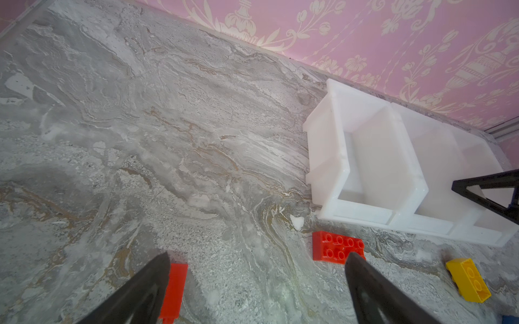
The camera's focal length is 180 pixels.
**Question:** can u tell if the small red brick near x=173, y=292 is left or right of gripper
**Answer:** left

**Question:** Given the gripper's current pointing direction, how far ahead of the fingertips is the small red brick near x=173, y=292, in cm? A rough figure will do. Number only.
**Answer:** 3

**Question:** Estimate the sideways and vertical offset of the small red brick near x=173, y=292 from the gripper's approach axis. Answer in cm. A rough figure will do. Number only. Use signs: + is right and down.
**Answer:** -7, 8

